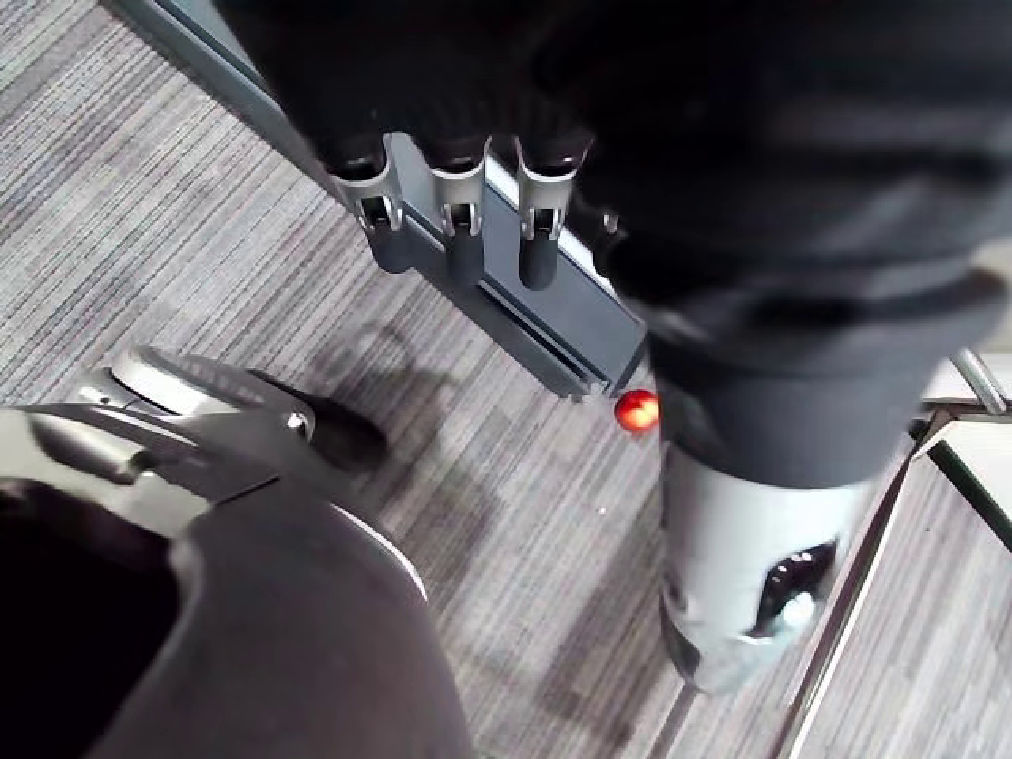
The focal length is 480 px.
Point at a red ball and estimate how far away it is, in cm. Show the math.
Position in the image: (634, 411)
Edge pixels: (636, 389), (636, 434)
Apparent size = 434 − 389 = 45 px
Actual size ≈ 6.0 cm
Depth = focal length × actual size ÷ apparent size = 480 × 6.0 ÷ 45 = 64.0 cm
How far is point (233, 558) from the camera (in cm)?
13.6
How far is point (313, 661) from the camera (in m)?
0.120
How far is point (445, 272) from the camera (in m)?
0.530
